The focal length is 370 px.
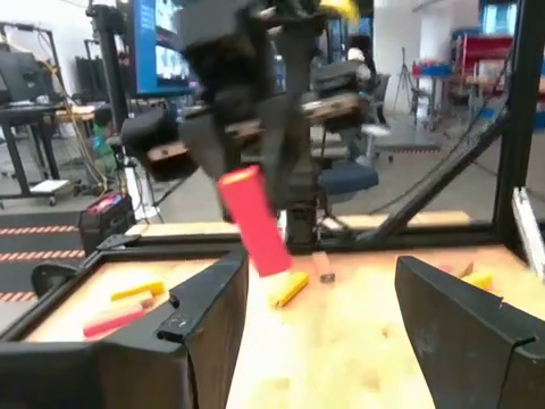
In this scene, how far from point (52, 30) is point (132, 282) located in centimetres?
524.8

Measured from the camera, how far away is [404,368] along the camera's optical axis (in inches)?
15.14

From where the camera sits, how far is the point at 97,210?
2398 mm

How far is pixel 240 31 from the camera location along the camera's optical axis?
23.6 cm

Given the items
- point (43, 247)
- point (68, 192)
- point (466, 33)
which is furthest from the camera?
point (466, 33)

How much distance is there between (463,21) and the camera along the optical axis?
16.009 feet

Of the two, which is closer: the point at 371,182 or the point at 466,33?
the point at 371,182

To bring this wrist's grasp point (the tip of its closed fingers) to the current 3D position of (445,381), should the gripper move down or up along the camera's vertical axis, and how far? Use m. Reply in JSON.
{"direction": "down", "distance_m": 0.018}

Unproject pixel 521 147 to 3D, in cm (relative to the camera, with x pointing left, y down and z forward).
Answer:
(-40.5, -9.3, 56.7)

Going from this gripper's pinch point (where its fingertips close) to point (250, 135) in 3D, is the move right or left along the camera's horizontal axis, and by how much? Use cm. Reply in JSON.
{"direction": "left", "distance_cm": 3.4}

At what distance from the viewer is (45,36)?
4.626m

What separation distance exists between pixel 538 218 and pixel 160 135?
711 millimetres

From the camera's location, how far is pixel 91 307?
0.556 meters

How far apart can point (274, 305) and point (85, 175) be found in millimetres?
4175

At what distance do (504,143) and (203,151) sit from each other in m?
0.531

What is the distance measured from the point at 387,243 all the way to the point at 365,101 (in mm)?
423

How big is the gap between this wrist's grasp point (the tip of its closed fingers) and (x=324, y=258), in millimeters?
515

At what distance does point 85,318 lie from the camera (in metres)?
0.529

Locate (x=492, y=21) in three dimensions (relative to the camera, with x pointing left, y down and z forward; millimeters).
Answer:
(-3009, -2516, 4813)

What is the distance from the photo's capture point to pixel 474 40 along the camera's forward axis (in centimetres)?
485.8

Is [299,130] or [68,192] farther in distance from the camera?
[68,192]

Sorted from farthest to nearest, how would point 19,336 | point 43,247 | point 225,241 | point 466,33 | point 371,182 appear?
point 466,33 → point 43,247 → point 371,182 → point 225,241 → point 19,336

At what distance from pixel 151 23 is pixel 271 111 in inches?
43.38

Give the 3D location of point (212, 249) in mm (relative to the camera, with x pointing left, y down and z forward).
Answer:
(107, 81, 674)

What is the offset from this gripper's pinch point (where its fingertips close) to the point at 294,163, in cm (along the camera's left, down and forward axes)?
(0.2, -5.0, 15.3)

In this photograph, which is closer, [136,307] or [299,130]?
[299,130]

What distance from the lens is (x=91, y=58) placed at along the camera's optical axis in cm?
486.9
